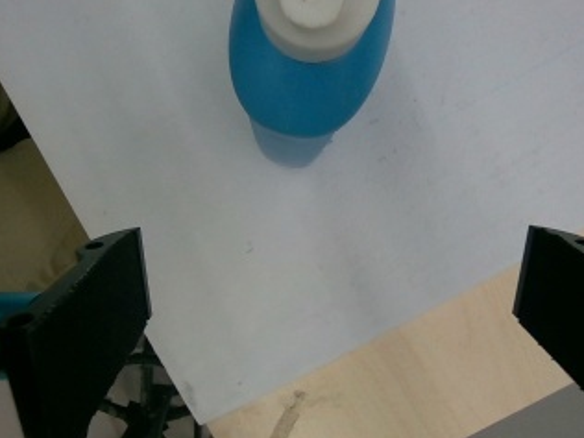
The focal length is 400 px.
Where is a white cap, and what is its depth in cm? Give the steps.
Pixel: (298, 28)
Endpoints: (265, 29), (363, 29)
Apparent size = 363 - 265 = 98 px
Actual size ≈ 2.6 cm
Depth = focal length × actual size / apparent size = 400 × 2.6 / 98 = 10.6 cm
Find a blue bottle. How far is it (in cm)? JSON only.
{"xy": [304, 74], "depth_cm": 12.1}
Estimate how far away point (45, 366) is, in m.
0.06
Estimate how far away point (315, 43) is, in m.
0.10
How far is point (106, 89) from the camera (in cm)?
28.6
